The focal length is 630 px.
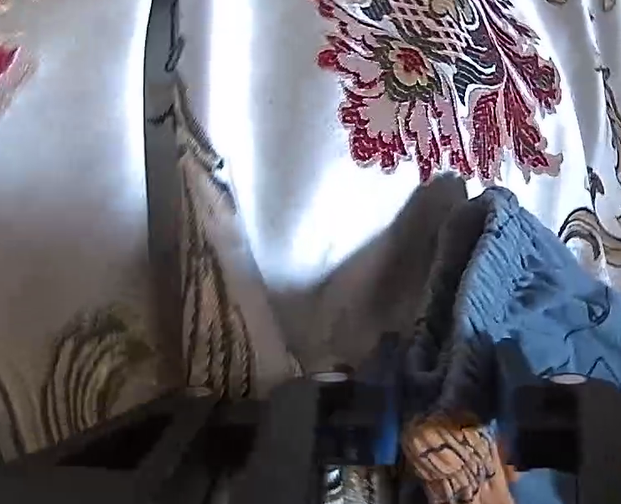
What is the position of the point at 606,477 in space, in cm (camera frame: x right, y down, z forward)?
(3.4, 2.8, 6.6)

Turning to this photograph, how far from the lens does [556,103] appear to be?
0.259 m

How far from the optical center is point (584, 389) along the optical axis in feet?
0.295

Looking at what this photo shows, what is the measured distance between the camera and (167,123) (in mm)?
138

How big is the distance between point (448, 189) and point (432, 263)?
1.43 inches

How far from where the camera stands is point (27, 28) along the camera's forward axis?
114 mm

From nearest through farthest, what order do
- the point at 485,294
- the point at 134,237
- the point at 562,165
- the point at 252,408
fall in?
the point at 252,408 < the point at 134,237 < the point at 485,294 < the point at 562,165

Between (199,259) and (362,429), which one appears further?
(199,259)

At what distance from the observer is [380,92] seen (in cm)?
18.7

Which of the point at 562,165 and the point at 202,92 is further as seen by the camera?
the point at 562,165

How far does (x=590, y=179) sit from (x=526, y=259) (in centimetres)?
13.7

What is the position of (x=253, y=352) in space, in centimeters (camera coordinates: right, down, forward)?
(-1.2, 2.0, 12.5)

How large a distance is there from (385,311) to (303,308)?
0.090ft

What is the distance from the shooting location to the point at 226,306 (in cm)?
12.5

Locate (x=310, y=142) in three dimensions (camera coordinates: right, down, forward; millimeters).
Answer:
(0, -29, 166)

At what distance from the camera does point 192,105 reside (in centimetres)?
13.9

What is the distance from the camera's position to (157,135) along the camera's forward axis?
0.450 feet

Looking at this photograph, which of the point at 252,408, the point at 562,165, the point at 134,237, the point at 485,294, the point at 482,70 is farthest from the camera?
the point at 562,165

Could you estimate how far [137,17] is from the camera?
0.143 metres

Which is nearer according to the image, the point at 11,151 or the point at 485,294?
the point at 11,151

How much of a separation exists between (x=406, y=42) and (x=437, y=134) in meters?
0.037

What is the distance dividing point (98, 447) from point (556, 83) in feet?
0.834

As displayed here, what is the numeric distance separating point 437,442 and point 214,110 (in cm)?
9.0
